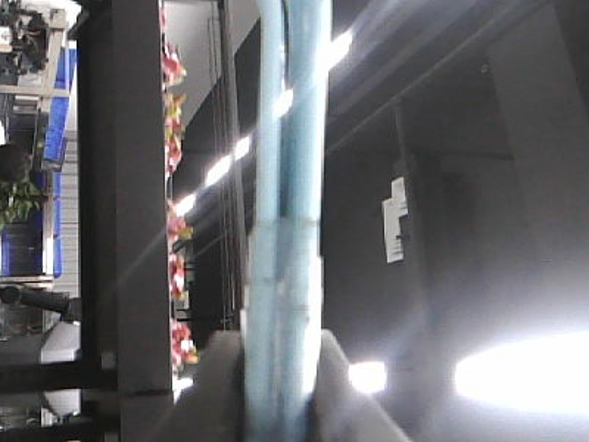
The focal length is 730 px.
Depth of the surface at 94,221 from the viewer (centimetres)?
187.6 cm.
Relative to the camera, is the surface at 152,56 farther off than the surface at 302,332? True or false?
True.
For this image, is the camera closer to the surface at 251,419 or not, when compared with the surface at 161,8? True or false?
True.
